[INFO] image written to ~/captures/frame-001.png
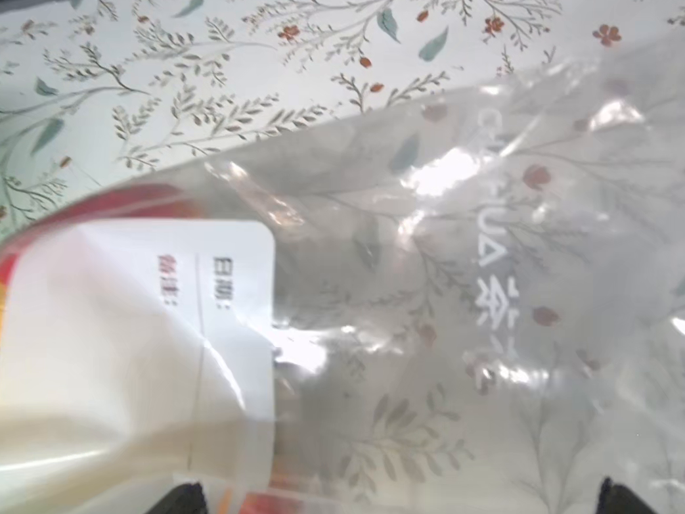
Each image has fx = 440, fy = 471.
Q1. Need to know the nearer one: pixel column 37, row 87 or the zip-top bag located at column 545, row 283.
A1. zip-top bag located at column 545, row 283

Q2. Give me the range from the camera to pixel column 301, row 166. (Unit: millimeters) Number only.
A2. 273

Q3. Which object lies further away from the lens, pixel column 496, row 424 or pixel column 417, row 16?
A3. pixel column 417, row 16

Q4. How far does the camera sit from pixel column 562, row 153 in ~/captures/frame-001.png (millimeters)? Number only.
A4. 233

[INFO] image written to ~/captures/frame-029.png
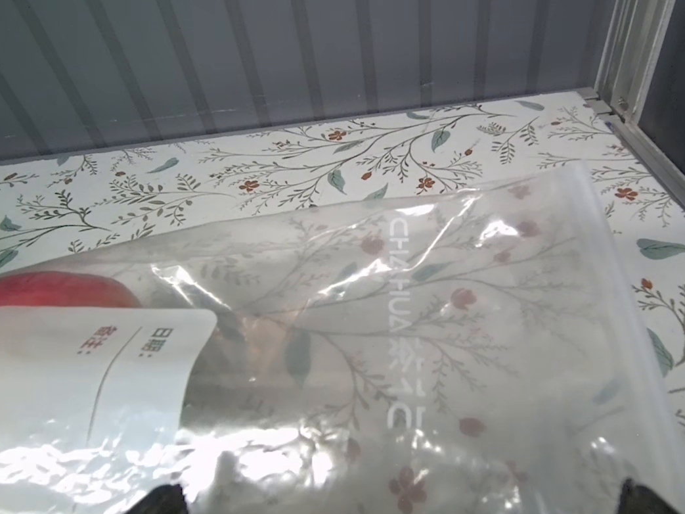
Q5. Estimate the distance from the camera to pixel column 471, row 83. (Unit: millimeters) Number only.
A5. 446

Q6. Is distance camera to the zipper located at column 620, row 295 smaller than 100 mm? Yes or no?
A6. No

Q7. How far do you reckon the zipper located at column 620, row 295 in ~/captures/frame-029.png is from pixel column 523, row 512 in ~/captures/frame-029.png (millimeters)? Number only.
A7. 131

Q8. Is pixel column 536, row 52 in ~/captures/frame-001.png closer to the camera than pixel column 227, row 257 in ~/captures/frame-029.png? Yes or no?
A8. Yes

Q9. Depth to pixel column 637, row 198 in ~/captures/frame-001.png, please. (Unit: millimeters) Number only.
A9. 212

